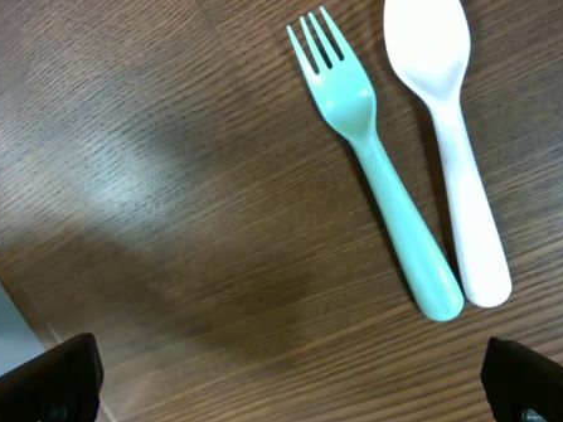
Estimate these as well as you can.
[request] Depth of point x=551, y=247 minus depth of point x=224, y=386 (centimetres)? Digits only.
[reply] -6.6
